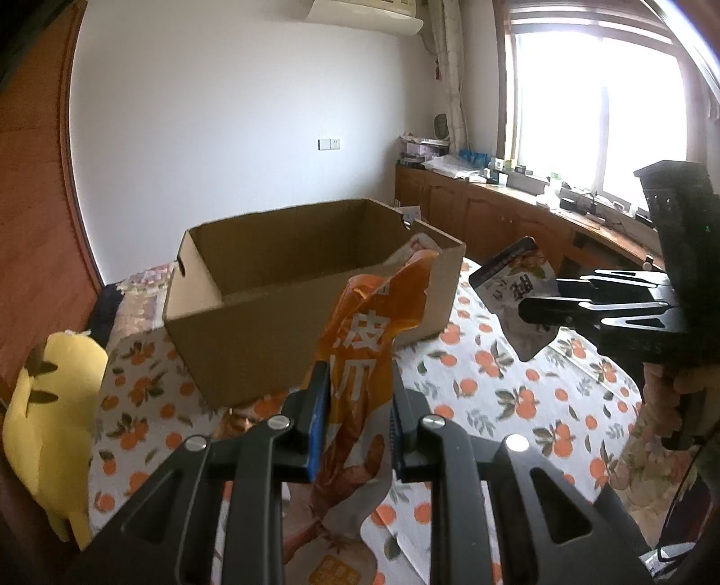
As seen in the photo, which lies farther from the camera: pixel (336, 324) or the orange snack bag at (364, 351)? I think pixel (336, 324).
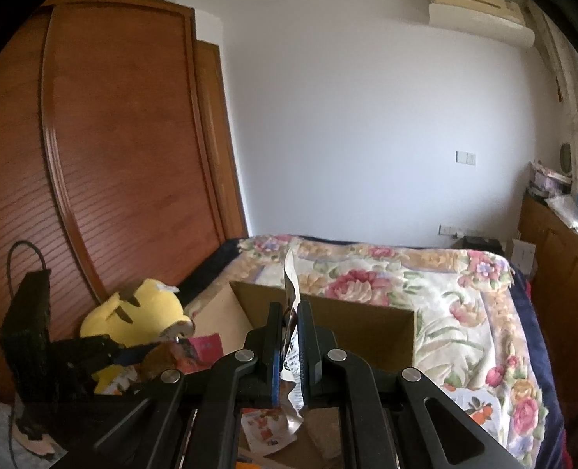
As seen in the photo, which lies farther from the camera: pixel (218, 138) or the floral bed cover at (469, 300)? I think pixel (218, 138).
